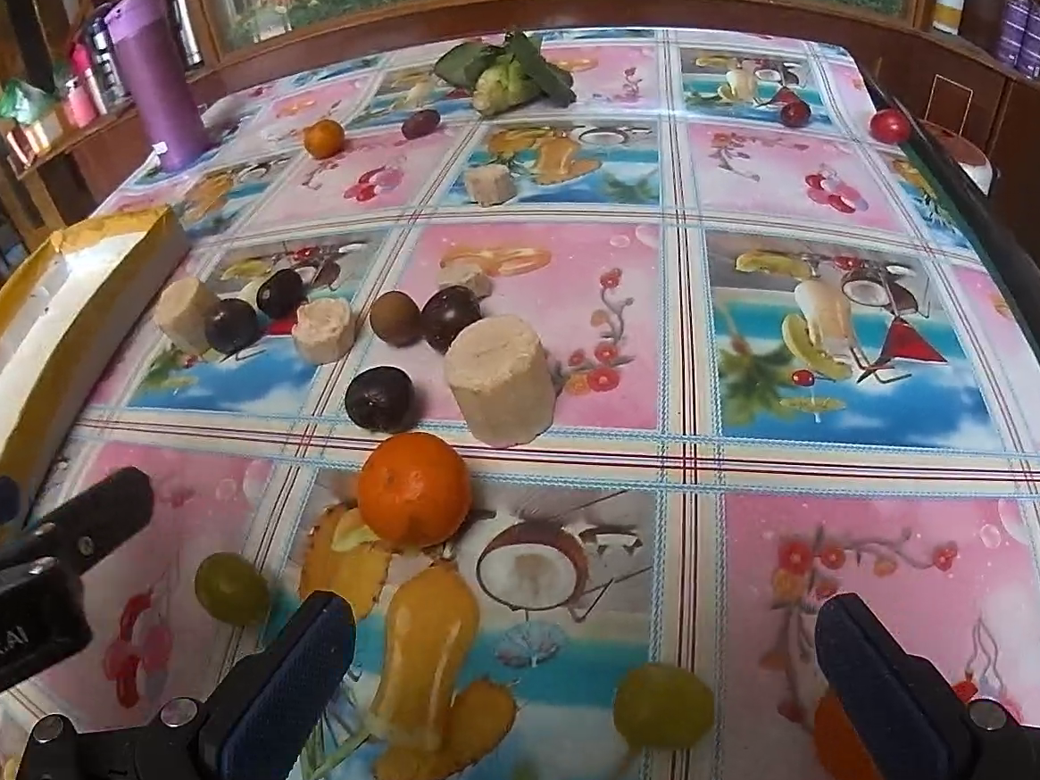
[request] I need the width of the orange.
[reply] Approx. 35 mm.
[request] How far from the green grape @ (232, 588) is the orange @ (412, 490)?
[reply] Approx. 69 mm.
